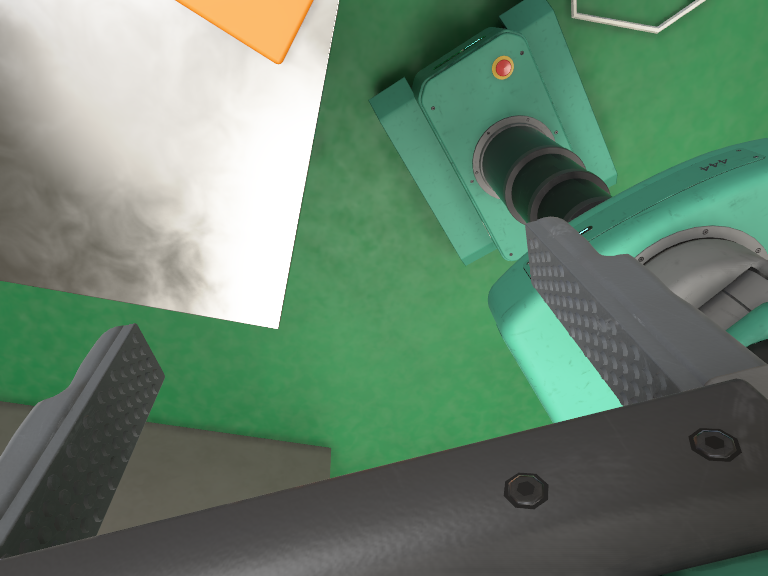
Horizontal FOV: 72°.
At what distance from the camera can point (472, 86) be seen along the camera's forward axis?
1158 millimetres

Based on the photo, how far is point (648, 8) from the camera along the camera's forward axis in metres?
1.322

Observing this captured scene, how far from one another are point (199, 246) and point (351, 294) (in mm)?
1019

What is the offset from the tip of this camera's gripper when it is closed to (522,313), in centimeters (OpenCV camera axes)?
(16.4, 2.4, 42.7)

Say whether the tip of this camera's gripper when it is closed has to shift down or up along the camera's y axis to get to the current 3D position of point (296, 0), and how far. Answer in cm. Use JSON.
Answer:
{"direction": "up", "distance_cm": 28.5}

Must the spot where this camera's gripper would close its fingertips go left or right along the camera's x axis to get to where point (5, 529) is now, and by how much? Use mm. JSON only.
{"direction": "left", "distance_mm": 51}

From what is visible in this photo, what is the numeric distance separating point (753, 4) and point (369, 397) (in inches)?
61.23

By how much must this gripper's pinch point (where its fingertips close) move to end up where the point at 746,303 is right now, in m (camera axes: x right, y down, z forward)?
(0.333, 0.010, 0.316)

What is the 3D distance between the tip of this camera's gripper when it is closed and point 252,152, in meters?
0.489

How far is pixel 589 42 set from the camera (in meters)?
1.351

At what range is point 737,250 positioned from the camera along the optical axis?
51.1 centimetres

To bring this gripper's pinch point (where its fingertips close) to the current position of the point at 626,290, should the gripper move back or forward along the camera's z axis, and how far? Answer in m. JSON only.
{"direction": "back", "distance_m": 0.046}

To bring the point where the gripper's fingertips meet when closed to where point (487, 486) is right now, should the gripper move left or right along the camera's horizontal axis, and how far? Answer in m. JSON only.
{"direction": "right", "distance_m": 0.025}

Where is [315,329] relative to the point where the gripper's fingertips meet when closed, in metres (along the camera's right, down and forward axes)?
(-0.207, 0.129, 1.554)

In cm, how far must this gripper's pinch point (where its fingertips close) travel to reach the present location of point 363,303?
152.1

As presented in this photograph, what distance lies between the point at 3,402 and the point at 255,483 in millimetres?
885

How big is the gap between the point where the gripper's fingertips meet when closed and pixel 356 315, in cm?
154.2

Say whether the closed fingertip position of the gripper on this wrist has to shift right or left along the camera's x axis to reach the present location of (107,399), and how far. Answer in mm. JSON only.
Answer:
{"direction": "left", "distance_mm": 52}

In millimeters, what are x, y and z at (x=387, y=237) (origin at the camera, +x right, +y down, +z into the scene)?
(10, -150, 1571)

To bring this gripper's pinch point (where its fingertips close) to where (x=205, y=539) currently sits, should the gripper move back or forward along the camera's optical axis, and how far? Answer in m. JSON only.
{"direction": "back", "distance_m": 0.091}
